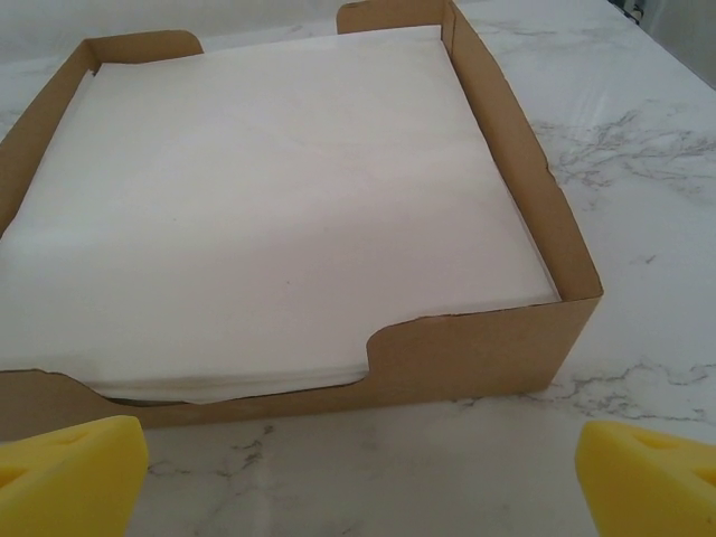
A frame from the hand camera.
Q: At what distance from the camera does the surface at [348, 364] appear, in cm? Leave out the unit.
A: 13.0
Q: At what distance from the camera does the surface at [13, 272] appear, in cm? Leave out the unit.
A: 15.7
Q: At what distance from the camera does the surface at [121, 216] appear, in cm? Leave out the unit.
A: 17.0
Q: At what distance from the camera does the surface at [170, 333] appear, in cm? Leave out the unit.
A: 13.8
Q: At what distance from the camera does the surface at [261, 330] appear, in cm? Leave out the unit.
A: 13.8
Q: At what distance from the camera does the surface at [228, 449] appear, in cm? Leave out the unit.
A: 15.3
